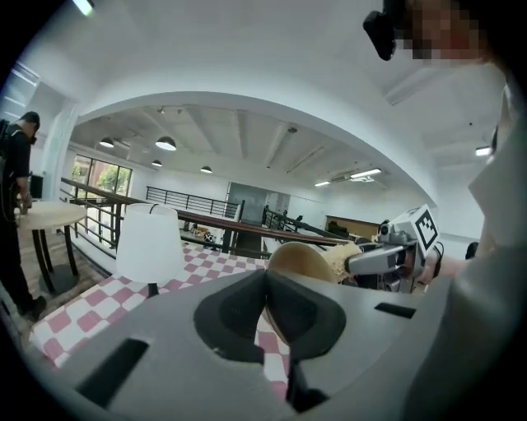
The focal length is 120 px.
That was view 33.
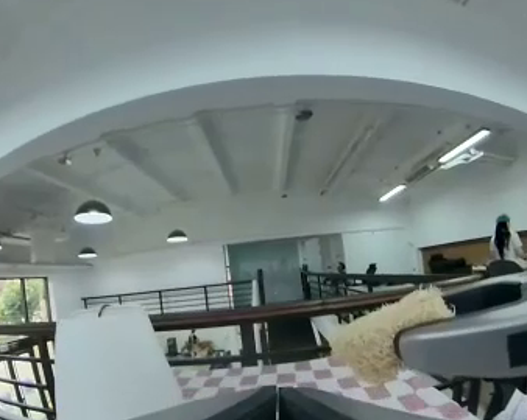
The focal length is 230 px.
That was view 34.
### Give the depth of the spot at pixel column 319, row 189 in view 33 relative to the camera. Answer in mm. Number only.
5857

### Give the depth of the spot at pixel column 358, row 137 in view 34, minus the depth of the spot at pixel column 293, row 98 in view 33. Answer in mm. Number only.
3212

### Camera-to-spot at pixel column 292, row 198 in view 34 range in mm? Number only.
6121

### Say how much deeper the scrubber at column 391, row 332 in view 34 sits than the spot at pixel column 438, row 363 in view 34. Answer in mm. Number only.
34

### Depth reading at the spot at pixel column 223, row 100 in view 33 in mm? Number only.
979

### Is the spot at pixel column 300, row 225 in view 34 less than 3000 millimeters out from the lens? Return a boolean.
false

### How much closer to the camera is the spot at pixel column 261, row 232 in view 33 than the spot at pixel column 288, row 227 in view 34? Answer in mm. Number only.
4903

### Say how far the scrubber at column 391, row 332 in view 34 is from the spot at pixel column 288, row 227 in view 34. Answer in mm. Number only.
5855

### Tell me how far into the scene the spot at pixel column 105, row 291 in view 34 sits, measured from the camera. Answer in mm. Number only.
5576

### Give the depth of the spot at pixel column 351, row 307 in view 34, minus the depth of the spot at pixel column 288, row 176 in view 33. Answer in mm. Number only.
-4714

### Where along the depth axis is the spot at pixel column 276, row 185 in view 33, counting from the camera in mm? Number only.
5665

